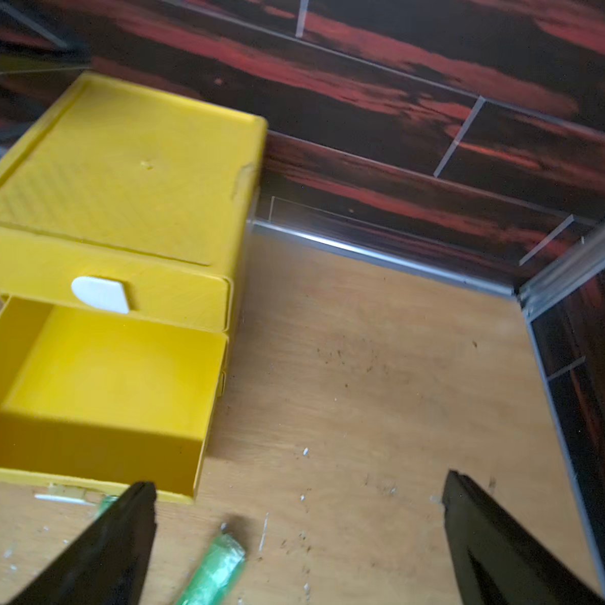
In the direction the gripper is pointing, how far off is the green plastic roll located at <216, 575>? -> About 4.2 inches along the axis.
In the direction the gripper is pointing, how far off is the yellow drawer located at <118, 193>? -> About 8.1 inches along the axis.
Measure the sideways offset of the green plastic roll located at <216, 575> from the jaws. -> About 2.7 inches left, I think.
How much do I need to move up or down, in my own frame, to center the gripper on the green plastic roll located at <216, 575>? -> You need 9.7 inches down.
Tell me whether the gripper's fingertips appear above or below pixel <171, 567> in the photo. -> In the photo, the gripper's fingertips are above pixel <171, 567>.
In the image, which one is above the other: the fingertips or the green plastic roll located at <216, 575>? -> In the image, the fingertips are above the green plastic roll located at <216, 575>.
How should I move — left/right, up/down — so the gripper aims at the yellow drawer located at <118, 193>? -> Jog 5.3 inches left and 1.6 inches up.
